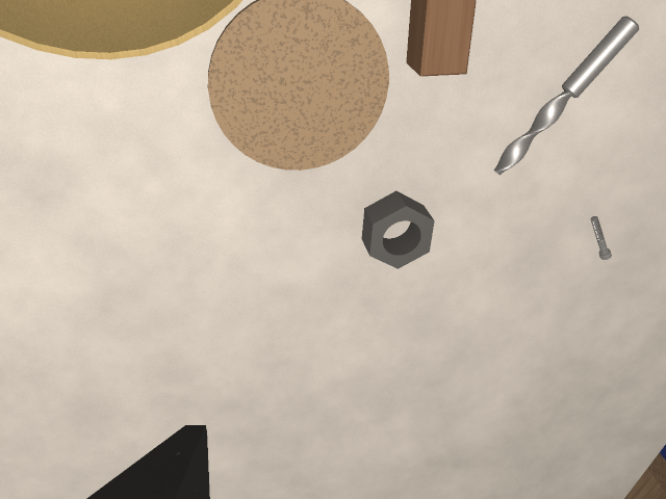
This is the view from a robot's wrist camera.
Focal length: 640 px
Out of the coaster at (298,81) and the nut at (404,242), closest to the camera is the coaster.
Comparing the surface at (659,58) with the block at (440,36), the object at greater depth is the surface at (659,58).
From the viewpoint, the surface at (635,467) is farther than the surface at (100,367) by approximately 8 inches.
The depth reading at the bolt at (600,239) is 17 inches.
